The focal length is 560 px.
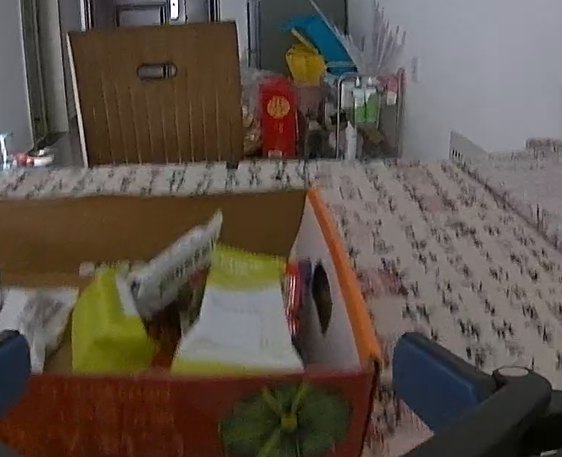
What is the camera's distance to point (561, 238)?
48.8 centimetres

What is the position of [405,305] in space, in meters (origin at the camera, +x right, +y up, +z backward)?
(0.093, -0.057, -0.406)

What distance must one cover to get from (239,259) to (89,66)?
3.150 ft

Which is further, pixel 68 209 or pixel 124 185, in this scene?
pixel 124 185

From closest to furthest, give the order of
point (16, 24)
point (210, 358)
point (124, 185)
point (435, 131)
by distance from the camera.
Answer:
point (210, 358) → point (124, 185) → point (435, 131) → point (16, 24)

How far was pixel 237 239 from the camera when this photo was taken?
44.1 centimetres

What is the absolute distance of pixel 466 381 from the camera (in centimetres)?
10.2

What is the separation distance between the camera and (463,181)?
0.67 meters

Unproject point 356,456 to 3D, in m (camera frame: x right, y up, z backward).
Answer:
(0.038, -0.109, -0.250)

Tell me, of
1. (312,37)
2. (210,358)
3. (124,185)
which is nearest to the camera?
(210,358)

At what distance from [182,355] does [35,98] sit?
3.73 meters

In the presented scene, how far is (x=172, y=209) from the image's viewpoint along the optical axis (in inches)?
16.81

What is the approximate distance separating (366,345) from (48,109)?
397.5 cm

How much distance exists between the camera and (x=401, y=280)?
0.44 meters

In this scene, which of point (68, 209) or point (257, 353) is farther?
point (68, 209)

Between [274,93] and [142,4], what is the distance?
303.3cm

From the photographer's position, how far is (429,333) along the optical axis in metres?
0.37

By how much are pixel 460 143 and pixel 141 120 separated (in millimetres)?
898

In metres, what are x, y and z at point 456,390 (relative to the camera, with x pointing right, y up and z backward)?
(0.036, -0.032, -0.105)

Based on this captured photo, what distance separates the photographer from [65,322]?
0.34 meters

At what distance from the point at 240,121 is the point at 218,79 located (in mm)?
110

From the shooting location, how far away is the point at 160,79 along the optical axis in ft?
3.96

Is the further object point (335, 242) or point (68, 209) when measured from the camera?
point (68, 209)
